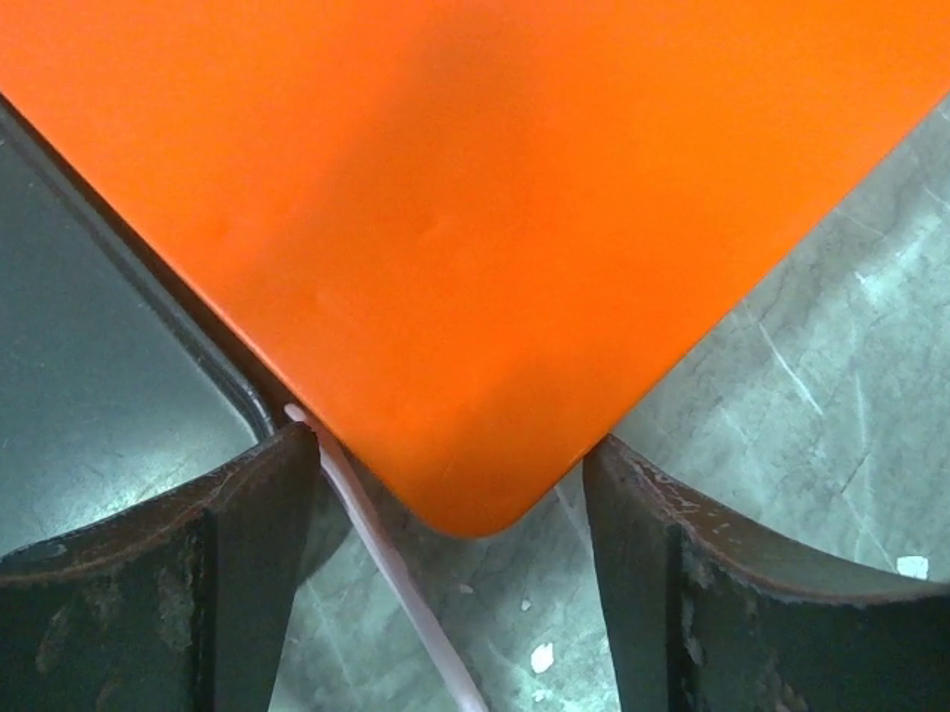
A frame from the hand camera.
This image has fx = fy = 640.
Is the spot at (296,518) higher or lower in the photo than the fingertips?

lower

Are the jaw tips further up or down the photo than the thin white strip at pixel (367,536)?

up

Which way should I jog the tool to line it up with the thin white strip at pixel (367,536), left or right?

left

